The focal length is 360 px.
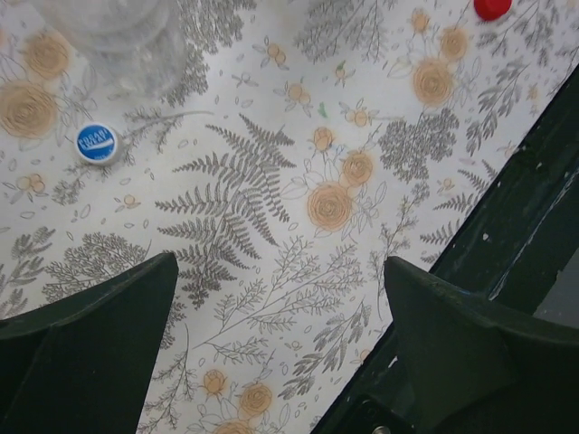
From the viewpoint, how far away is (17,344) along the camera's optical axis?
0.210 feet

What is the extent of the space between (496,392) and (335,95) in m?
0.264

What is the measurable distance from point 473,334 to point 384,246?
237 mm

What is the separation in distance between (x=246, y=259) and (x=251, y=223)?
3.0cm

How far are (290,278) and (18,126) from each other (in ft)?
0.762

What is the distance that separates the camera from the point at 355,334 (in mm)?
315

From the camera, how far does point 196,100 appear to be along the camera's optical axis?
274 millimetres

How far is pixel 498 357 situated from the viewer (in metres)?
0.074

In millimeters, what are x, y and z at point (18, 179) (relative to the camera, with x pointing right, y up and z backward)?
(-189, 29, -251)

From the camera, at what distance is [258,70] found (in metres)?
0.283

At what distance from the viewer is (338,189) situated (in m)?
0.304

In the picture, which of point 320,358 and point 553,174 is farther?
point 553,174

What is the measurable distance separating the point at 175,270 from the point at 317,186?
0.175 meters

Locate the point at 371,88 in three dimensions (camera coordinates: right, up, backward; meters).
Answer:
(0.077, 0.114, -0.305)

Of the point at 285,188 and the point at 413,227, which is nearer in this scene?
the point at 285,188

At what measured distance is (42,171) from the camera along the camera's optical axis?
0.254 m

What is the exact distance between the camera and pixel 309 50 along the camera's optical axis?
291mm

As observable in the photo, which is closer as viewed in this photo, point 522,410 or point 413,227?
point 522,410

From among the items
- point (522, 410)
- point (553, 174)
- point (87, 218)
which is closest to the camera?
point (522, 410)

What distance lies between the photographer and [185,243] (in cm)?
27.9

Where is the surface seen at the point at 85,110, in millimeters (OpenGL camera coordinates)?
(-144, 80, -258)

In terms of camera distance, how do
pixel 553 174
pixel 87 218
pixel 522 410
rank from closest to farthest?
1. pixel 522 410
2. pixel 87 218
3. pixel 553 174

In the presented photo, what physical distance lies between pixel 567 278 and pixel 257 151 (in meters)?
0.346
